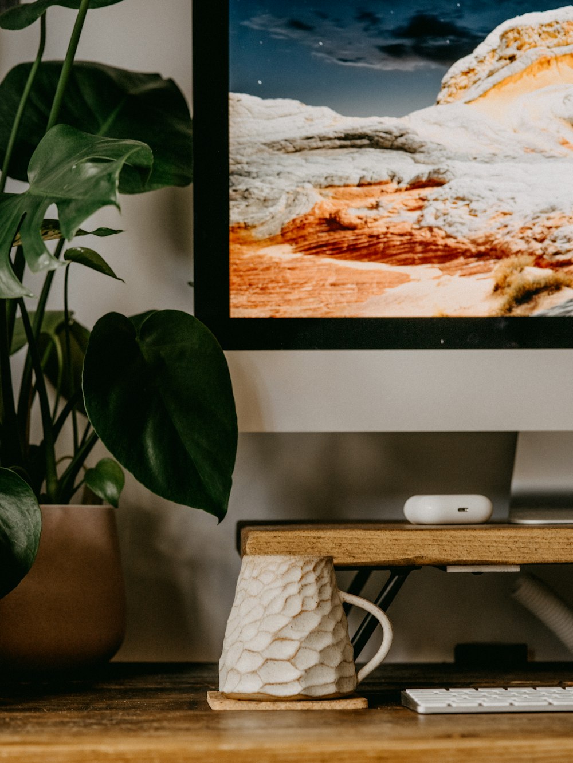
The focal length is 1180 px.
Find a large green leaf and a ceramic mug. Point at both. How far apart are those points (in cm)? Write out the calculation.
Large green leaf: at (164, 404), depth ≈ 81.6 cm
Ceramic mug: at (293, 632), depth ≈ 74.6 cm
Gap in the image plane ≈ 16.8 cm
Depth gap = 81.6 − 74.6 = 7.0 cm
Total distance = √(gap in the image plane² + depth gap²) = √(16.8² + 7.0²) = 18.2 cm
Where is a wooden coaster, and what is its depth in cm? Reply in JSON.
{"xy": [285, 705], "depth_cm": 73.3}
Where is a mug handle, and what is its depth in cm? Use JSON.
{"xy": [384, 631], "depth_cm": 76.6}
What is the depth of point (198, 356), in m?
0.84
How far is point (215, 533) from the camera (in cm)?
109.2
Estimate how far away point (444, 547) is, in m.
0.80
